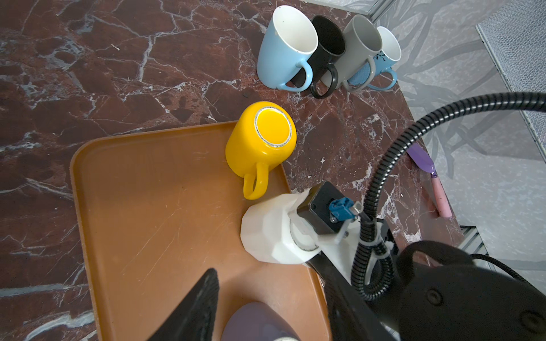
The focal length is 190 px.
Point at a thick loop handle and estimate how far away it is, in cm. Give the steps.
Location: (253, 193)
Opposite edges: (254, 199), (257, 162)
Size in pixels = sqrt((257 - 254)^2 + (199 - 162)^2) = 37 px
Actual size: about 4.6 cm
Distance from the camera = focal length * actual size / size in pixels = 190 * 4.6 / 37 = 23.6 cm
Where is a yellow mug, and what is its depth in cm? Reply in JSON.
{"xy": [260, 145], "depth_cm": 22.8}
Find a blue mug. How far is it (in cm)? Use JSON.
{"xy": [389, 54], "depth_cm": 43.0}
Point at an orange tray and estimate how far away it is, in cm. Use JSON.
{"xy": [162, 205], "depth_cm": 25.5}
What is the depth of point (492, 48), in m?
0.418
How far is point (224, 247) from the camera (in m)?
0.273
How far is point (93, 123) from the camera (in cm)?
24.9
